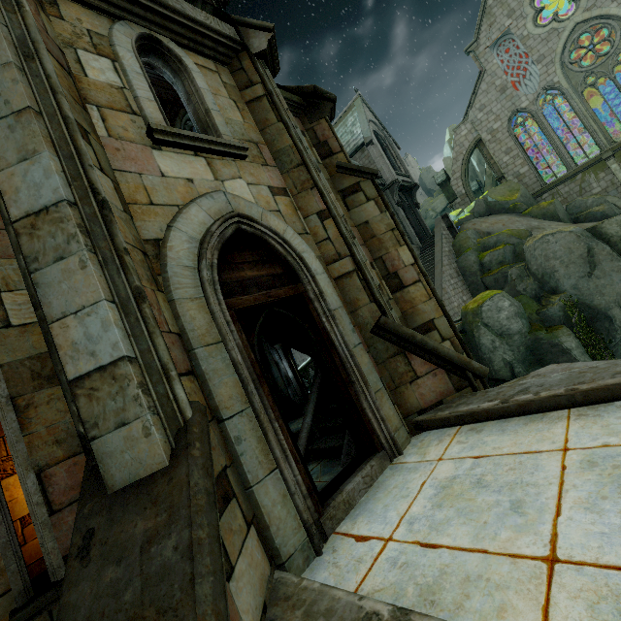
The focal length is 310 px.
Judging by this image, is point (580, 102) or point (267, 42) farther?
point (580, 102)

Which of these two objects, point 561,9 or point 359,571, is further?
point 561,9

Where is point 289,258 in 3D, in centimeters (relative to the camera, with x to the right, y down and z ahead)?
(-31, -77, 462)

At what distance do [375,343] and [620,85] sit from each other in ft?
106

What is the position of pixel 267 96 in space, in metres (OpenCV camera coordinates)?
(-0.79, -3.89, 5.65)

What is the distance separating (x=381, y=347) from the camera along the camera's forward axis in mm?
4992

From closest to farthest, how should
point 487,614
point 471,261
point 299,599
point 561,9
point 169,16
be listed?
point 487,614 → point 299,599 → point 169,16 → point 471,261 → point 561,9

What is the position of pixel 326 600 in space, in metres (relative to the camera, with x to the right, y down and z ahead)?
(0.11, 2.02, 2.16)

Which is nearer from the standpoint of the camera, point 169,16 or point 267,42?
point 169,16

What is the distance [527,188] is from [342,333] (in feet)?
102

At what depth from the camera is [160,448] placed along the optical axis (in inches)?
87.6

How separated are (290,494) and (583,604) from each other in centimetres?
223

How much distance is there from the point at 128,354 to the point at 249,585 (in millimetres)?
1914

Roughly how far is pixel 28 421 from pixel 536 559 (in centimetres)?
491

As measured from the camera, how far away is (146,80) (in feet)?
13.9

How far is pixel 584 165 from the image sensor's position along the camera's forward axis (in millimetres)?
24000

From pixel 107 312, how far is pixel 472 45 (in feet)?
123

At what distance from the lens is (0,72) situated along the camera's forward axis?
268cm

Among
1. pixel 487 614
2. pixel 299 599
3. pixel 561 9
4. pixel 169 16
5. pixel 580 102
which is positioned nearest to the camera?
pixel 487 614

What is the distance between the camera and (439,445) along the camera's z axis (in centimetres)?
412

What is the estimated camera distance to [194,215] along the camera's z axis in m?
3.82

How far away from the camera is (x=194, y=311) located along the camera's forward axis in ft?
10.8

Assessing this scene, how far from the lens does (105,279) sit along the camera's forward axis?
2475mm
